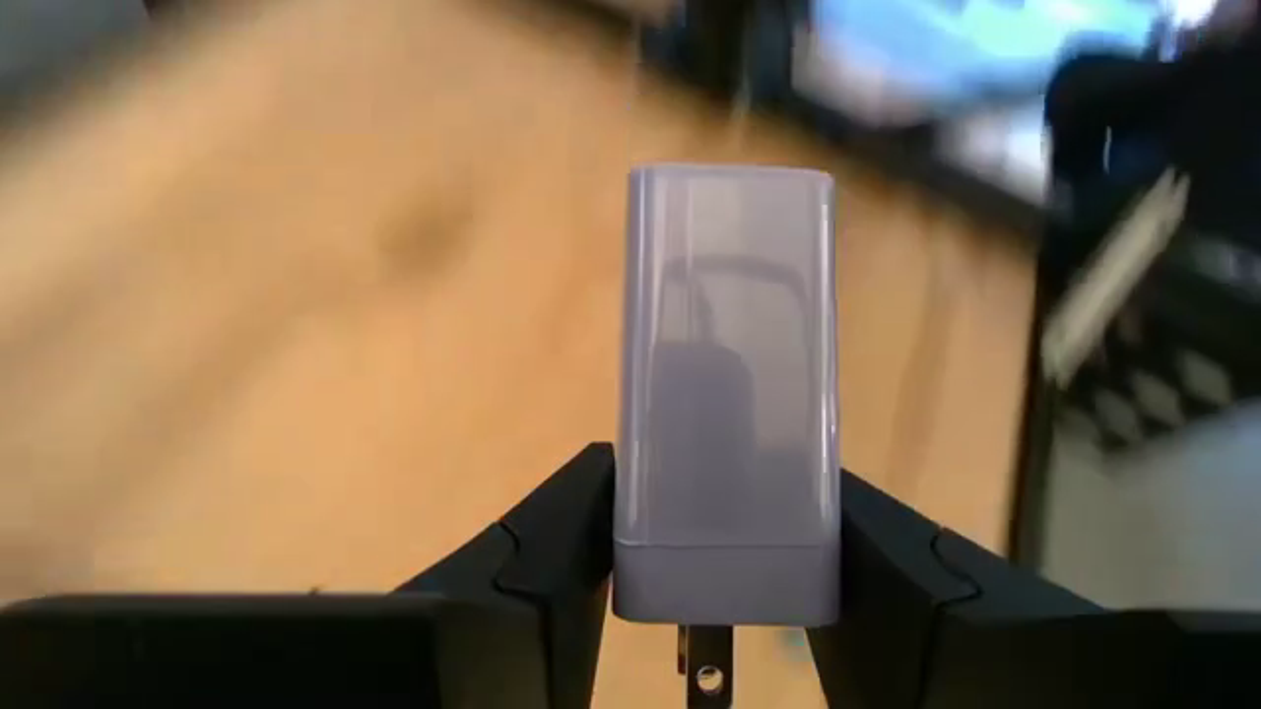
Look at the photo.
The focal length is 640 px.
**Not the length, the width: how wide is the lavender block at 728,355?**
About 2.7 cm.

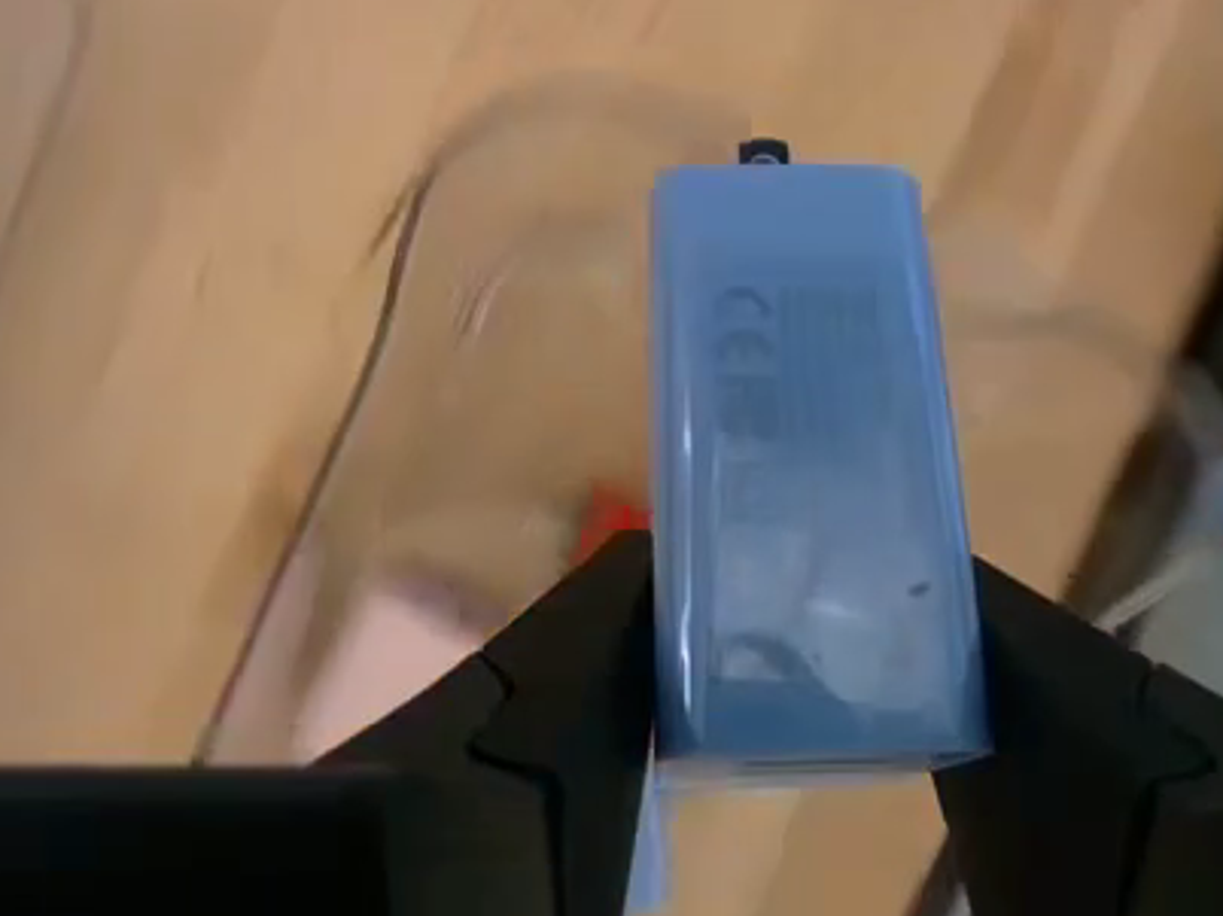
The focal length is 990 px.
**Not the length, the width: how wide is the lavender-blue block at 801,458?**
About 2.7 cm.

